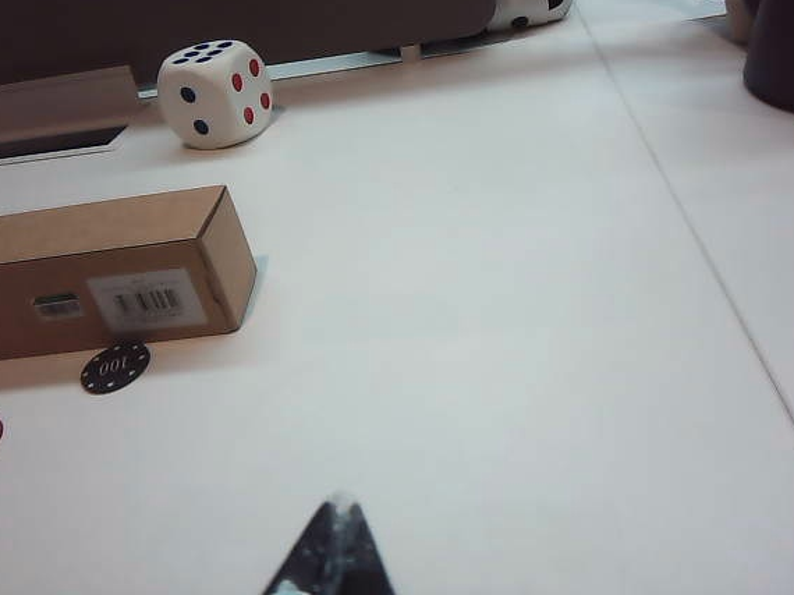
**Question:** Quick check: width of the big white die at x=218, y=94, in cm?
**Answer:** 11.0 centimetres.

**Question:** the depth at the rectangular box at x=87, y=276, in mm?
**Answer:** 358 millimetres.

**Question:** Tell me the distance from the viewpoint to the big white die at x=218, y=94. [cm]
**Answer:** 58.4 centimetres.

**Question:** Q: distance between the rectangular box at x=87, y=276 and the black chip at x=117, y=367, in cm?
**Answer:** 5.5 centimetres.

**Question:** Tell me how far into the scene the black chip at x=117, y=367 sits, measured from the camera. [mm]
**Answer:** 367 millimetres.

